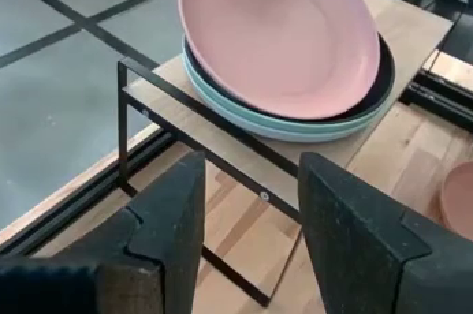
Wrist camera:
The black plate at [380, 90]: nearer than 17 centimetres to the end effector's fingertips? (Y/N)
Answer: N
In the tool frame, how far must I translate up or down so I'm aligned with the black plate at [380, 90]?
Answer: 7.6 centimetres down
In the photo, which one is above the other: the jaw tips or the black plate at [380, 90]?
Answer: the black plate at [380, 90]
